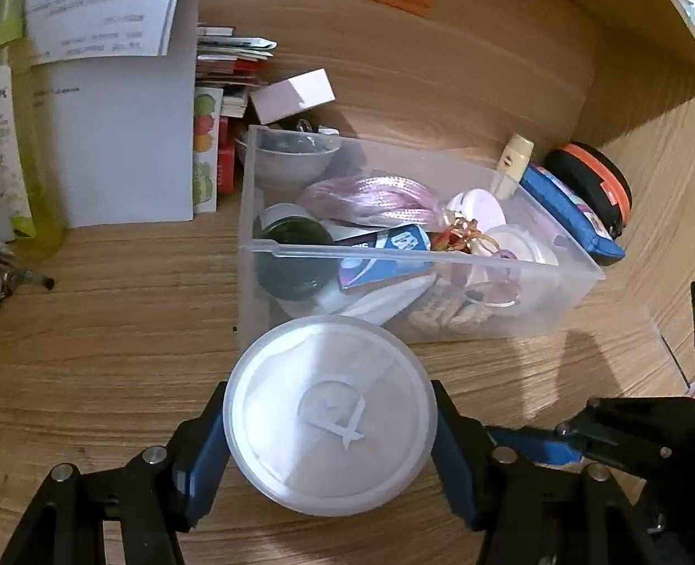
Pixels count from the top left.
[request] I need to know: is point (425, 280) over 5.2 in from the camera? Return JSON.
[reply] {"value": true}
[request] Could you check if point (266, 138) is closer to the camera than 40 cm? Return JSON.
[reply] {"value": true}
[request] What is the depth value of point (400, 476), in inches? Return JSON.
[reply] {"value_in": 3.4}
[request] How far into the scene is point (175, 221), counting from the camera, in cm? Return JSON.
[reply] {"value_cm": 25.7}
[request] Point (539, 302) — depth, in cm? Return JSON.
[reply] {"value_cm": 21.2}
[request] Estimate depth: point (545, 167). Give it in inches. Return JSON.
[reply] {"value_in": 17.6}
